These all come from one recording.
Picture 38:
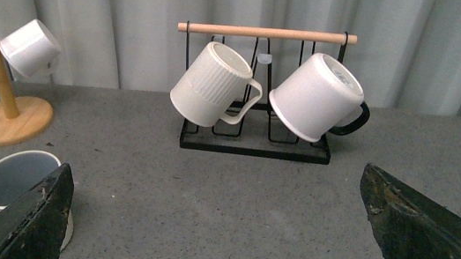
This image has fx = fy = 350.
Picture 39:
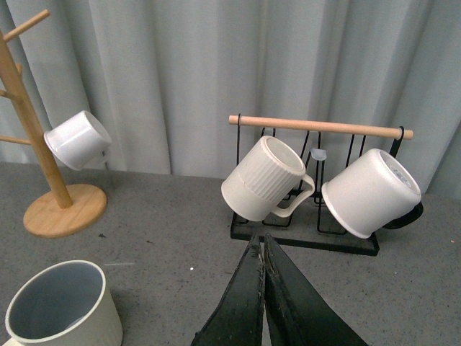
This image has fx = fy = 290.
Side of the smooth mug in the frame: right.
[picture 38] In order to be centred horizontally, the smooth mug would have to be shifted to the left.
